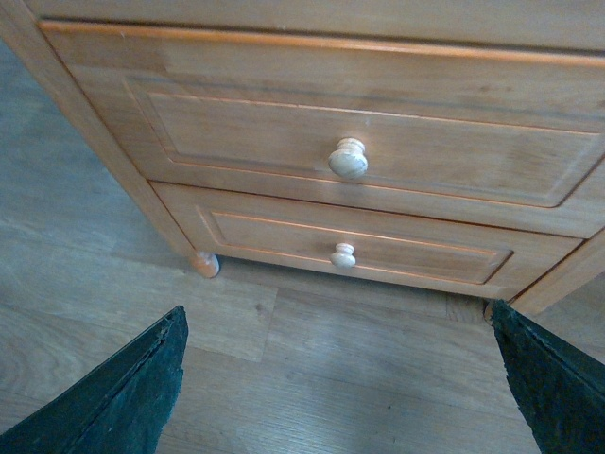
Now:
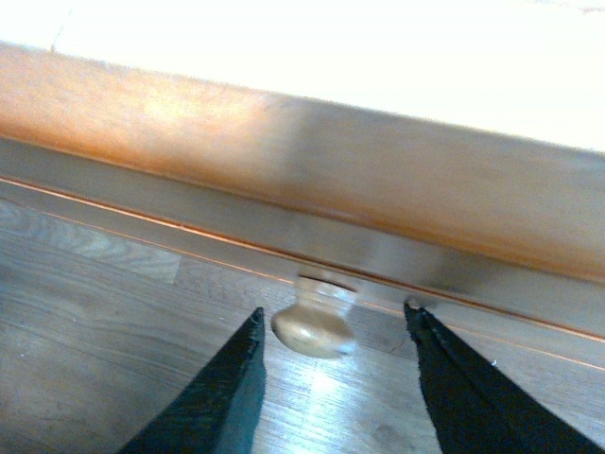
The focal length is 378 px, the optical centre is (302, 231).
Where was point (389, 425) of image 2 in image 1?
out of view
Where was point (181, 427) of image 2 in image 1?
on the gripper
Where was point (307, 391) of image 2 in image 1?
out of view
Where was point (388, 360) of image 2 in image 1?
out of view
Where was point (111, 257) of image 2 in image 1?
hidden
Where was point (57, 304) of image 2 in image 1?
out of view
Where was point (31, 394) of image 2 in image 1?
out of view
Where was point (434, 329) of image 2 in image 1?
on the gripper
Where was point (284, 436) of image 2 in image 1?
out of view
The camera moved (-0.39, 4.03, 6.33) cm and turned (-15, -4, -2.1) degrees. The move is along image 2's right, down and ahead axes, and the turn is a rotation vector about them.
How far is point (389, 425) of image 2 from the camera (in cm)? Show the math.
Match in image 1: out of view, so can't triangulate
Depth ≈ 42.3 cm
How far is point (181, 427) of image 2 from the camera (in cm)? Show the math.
Match in image 1: it moves with the camera, so can't triangulate
Depth ≈ 6.0 cm
